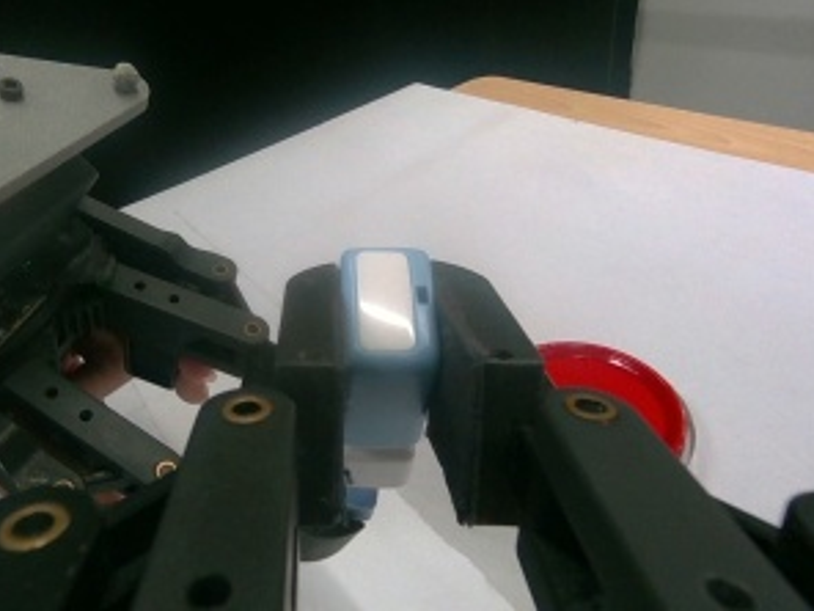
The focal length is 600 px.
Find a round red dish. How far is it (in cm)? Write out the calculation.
Position in the image: (584, 364)
Edges: (550, 345), (692, 428)
Size in the image = sqrt((692 - 550)**2 + (428 - 345)**2) = 164 px
Physical size ~ 6.2 cm
Distance from the camera = focal length * physical size / size in the image = 600 * 6.2 / 164 = 22.7 cm
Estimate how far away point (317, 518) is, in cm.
7.5
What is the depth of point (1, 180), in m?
0.11
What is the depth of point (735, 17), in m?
1.41
